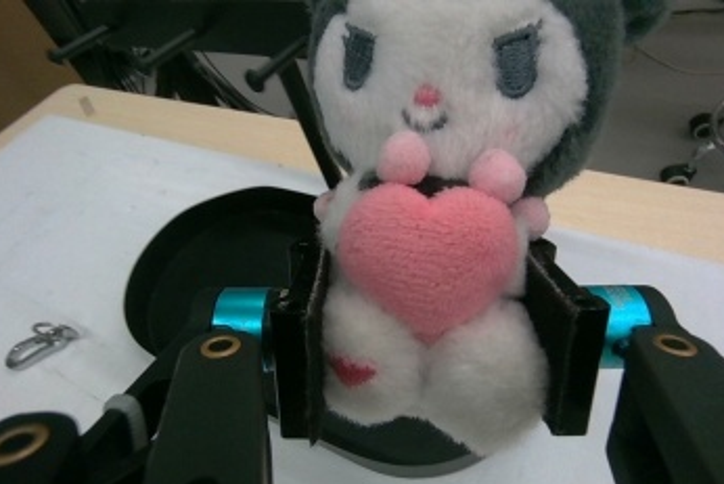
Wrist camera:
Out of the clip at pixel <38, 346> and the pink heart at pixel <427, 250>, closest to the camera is the pink heart.
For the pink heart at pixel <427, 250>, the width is 3.0 cm.
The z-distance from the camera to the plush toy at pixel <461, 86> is 8.0 cm.
